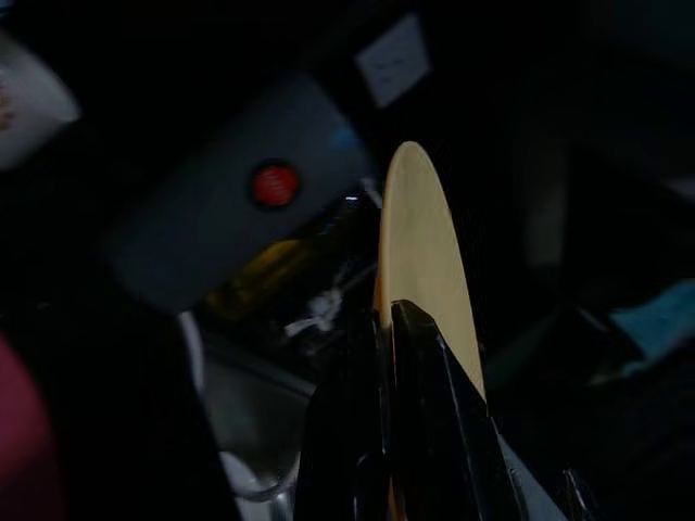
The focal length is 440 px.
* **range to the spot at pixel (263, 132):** 0.36 meters
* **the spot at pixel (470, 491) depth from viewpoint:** 0.06 meters
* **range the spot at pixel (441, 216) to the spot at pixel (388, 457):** 0.18 meters
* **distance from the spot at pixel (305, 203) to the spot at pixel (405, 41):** 0.25 meters
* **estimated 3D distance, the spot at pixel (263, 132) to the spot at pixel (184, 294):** 0.17 meters
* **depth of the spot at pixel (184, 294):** 0.42 meters
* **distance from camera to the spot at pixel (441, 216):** 0.23 meters
